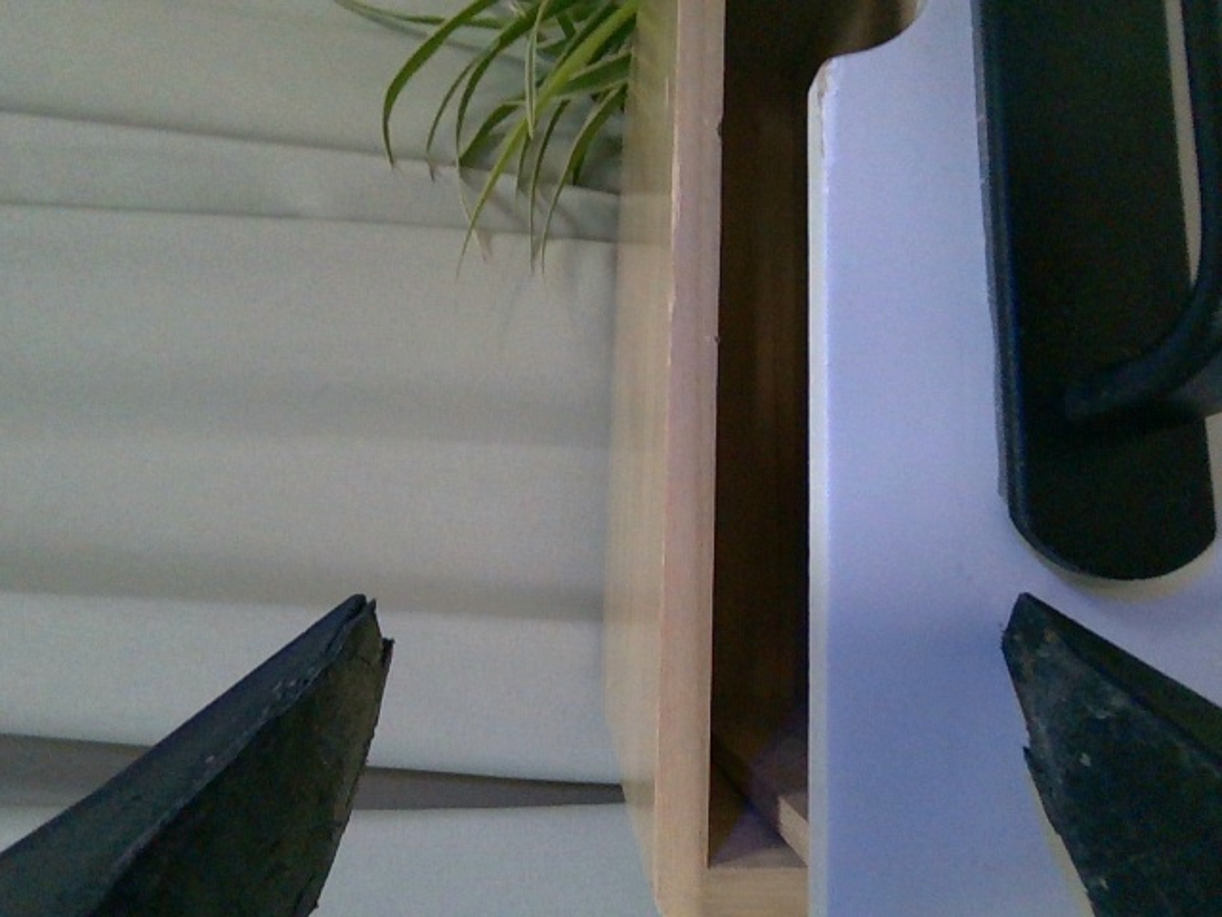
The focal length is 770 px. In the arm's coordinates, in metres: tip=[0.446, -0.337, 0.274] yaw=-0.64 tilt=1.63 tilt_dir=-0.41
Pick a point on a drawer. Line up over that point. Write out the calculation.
Drawer: pixel (898, 497)
Spot straight below the gripper: (865, 619)
Error right in the picture ≈ 0.013 m
Error up in the picture ≈ -0.010 m (measured in the arm's xy plane; from this camera angle, the point appears above the landing spot)
Picture right, in the arm's axes = (cos(yaw), sin(yaw)) = (cos(-0.64), sin(-0.64)) = (0.802, -0.597)
Picture up, in the arm's axes = (-sin(yaw), cos(yaw)) = (0.597, 0.802)
Move = error right * picture right + error up * picture up = 0.013 * (0.802, -0.597) + (-0.010) * (0.597, 0.802) = (0.004, -0.016) m
Goal = tip + move = (0.446, -0.337) + (0.004, -0.016) = (0.450, -0.353) m
Length of the move = sqrt(0.004^2 + (-0.016)^2) = 0.016 m
Already lined up (within 0.02 m)? 0.016 < 0.02, so yes
